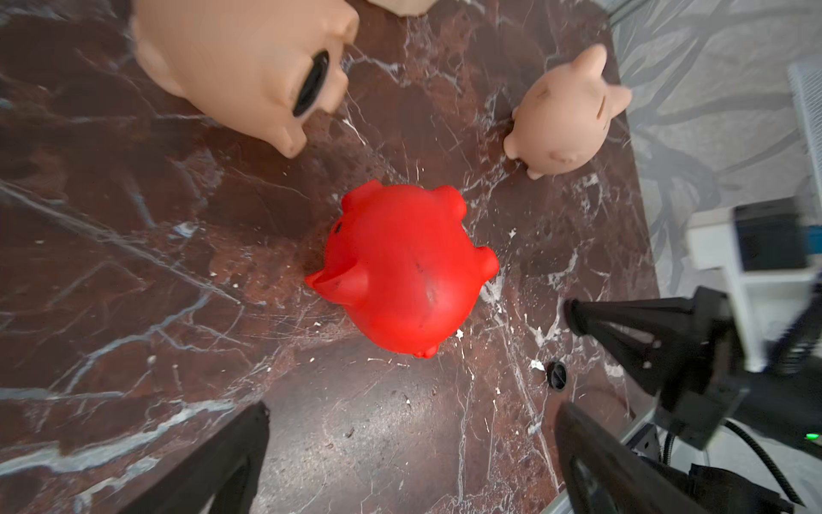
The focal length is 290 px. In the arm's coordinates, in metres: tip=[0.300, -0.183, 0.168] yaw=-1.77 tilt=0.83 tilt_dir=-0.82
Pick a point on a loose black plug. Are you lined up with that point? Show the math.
Loose black plug: at (557, 375)
Spot straight below the gripper: (303, 356)
Offset right in the image ≈ 0.316 m
Offset up in the image ≈ -0.046 m
Image right, in the arm's axes = (cos(yaw), sin(yaw)) = (cos(-1.77), sin(-1.77)) = (-0.198, -0.980)
Image up, in the arm's axes = (-sin(yaw), cos(yaw)) = (0.980, -0.198)
Move = offset right × image right + offset up × image up = 0.316 × (-0.198, -0.980) + (-0.046) × (0.980, -0.198) = (-0.108, -0.301) m
Goal = tip + move = (0.300, -0.183) + (-0.108, -0.301) = (0.192, -0.484) m
Distance to move = √((-0.108)² + (-0.301)²) = 0.320 m
Lined up (within 0.02 m)? 0.320 ≥ 0.02, so no
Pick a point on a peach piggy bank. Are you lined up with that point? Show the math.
Peach piggy bank: at (240, 62)
Spot straight below the gripper: (303, 356)
Offset right in the image ≈ -0.059 m
Offset up in the image ≈ 0.149 m
Image right, in the arm's axes = (cos(yaw), sin(yaw)) = (cos(-1.77), sin(-1.77)) = (-0.198, -0.980)
Image up, in the arm's axes = (-sin(yaw), cos(yaw)) = (0.980, -0.198)
Move = offset right × image right + offset up × image up = -0.059 × (-0.198, -0.980) + 0.149 × (0.980, -0.198) = (0.158, 0.028) m
Goal = tip + move = (0.300, -0.183) + (0.158, 0.028) = (0.458, -0.155) m
Distance to move = √(0.158² + 0.028²) = 0.160 m
Lined up (within 0.02 m)? 0.160 ≥ 0.02, so no
